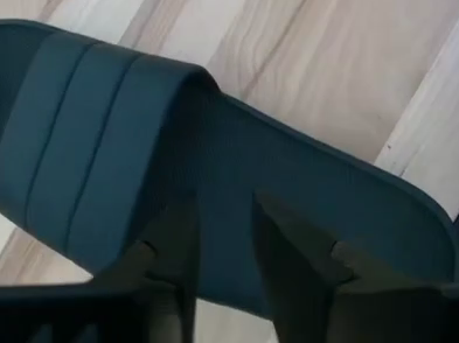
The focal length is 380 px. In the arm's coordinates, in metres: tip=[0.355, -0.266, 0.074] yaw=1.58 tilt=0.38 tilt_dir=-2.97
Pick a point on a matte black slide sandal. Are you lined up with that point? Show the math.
Matte black slide sandal: pixel (164, 191)
Where the gripper would land: (222, 186)
Gap right in the picture ≈ -0.022 m
Gap up in the picture ≈ -0.001 m
Picture right, in the arm's axes = (cos(yaw), sin(yaw)) = (cos(1.58), sin(1.58)) = (-0.009, 1.000)
Picture up, in the arm's axes = (-sin(yaw), cos(yaw)) = (-1.000, -0.009)
Move = gap right × picture right + gap up × picture up = -0.022 × (-0.009, 1.000) + (-0.001) × (-1.000, -0.009) = (0.001, -0.022) m
New position = tip + move = (0.355, -0.266) + (0.001, -0.022) = (0.356, -0.288) m
Distance to move = √(0.001² + (-0.022)²) = 0.022 m
Lined up (within 0.02 m)? 0.022 ≥ 0.02, so no
